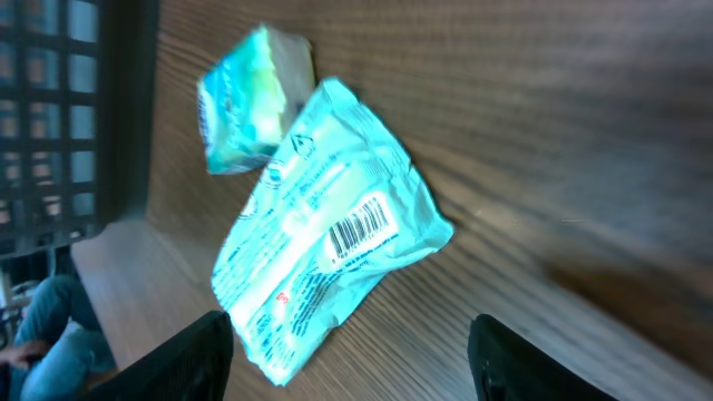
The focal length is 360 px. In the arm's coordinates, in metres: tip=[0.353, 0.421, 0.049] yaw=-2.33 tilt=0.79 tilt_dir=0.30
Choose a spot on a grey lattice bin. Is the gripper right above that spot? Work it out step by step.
Grey lattice bin: pixel (48, 27)
Going straight down, the gripper lands at: (447, 285)
Gap right in the image ~ -0.259 m
Gap up in the image ~ 0.138 m
Image right, in the arm's axes = (cos(yaw), sin(yaw)) = (cos(-2.33), sin(-2.33)) = (-0.688, -0.725)
Image up, in the arm's axes = (-sin(yaw), cos(yaw)) = (0.725, -0.688)
Move = gap right * image right + gap up * image up = -0.259 * (-0.688, -0.725) + 0.138 * (0.725, -0.688) = (0.278, 0.093) m
Goal = tip + move = (0.353, 0.421) + (0.278, 0.093) = (0.631, 0.514) m
Distance to move = sqrt(0.278**2 + 0.093**2) = 0.293 m
Lined up (within 0.02 m)? 0.293 >= 0.02, so no
